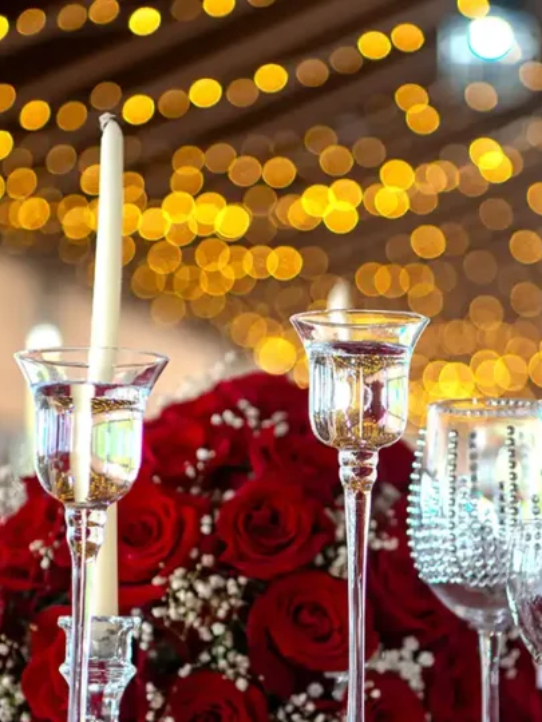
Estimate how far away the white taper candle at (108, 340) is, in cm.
104.3
